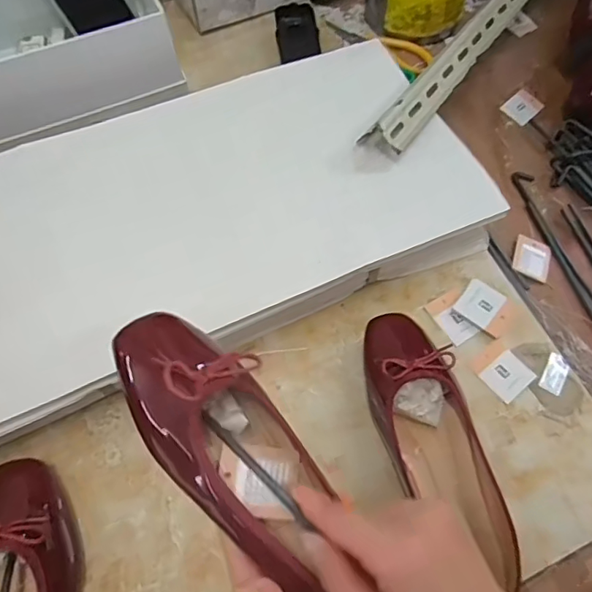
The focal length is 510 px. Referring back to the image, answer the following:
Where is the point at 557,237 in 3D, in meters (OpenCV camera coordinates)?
(0.287, -0.064, 0.547)

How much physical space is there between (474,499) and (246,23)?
2.082ft

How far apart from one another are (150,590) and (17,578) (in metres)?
0.100

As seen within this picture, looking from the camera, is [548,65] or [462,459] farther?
[548,65]

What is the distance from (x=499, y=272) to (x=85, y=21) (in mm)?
575

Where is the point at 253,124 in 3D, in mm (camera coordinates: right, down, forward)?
(-44, -179, 540)

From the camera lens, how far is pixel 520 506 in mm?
423

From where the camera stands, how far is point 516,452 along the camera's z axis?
0.440m

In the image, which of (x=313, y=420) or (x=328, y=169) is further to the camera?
(x=328, y=169)

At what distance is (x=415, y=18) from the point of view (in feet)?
2.176

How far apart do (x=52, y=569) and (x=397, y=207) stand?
1.401ft

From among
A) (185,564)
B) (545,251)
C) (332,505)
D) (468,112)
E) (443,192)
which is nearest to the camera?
(332,505)

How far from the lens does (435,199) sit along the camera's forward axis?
48.2 cm

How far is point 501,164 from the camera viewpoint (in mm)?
606

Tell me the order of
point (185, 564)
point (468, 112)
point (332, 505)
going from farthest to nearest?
point (468, 112)
point (185, 564)
point (332, 505)

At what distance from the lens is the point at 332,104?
52.4 centimetres

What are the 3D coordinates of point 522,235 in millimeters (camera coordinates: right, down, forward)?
(243, -65, 538)

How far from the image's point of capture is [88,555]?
0.419 meters

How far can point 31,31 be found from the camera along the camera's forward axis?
660 millimetres

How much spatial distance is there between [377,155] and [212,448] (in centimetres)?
32.5

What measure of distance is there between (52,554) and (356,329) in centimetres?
31.5

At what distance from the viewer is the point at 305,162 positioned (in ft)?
1.716

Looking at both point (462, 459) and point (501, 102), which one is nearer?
point (462, 459)
